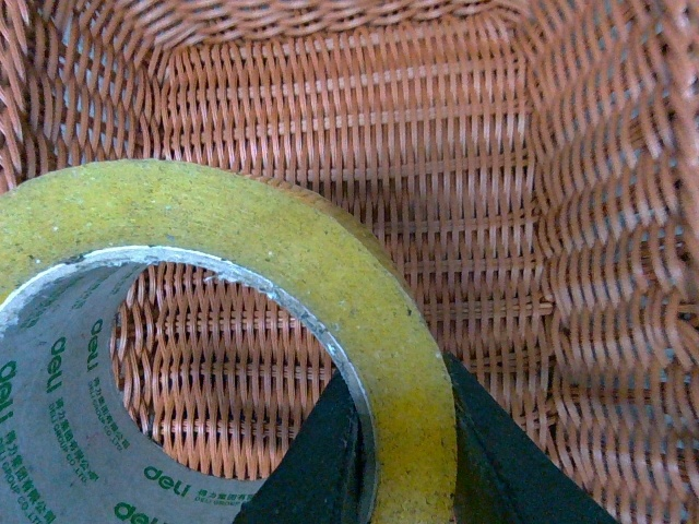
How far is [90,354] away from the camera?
118 mm

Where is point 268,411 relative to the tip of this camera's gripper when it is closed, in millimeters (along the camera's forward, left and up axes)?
(80, 42, -37)

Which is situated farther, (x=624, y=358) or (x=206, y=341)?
(x=206, y=341)

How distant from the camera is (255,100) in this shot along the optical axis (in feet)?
0.652

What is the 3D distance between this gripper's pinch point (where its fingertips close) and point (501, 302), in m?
0.092

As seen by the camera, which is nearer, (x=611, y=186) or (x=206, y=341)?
(x=611, y=186)

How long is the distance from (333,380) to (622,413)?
11.6 centimetres

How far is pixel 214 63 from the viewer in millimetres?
206

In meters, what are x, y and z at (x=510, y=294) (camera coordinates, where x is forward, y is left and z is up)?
(0.175, -0.065, -0.011)

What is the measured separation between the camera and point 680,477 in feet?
0.424

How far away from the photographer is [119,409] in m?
0.127

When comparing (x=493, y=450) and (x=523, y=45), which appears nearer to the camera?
(x=493, y=450)

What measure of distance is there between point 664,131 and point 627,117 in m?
0.015

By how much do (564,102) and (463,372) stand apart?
13.2 cm

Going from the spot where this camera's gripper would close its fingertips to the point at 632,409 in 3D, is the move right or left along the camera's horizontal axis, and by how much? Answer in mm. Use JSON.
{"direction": "right", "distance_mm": 85}

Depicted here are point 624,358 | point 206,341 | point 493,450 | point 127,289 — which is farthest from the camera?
point 206,341

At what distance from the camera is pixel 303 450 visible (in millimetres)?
67

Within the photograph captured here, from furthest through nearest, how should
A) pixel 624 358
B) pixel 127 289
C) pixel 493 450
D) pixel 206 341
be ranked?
pixel 206 341, pixel 624 358, pixel 127 289, pixel 493 450

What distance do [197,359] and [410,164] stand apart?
0.403 ft

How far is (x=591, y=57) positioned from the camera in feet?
0.531

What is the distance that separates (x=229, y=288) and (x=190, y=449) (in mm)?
68

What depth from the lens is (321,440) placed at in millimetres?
69

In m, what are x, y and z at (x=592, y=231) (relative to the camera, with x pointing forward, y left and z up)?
(0.157, -0.088, 0.013)

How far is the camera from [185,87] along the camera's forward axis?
204 millimetres

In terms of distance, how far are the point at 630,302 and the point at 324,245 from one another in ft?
0.394

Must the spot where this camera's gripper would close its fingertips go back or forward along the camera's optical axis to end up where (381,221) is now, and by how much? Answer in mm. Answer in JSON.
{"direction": "forward", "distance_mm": 84}

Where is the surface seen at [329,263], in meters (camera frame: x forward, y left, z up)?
(0.075, 0.004, 0.001)
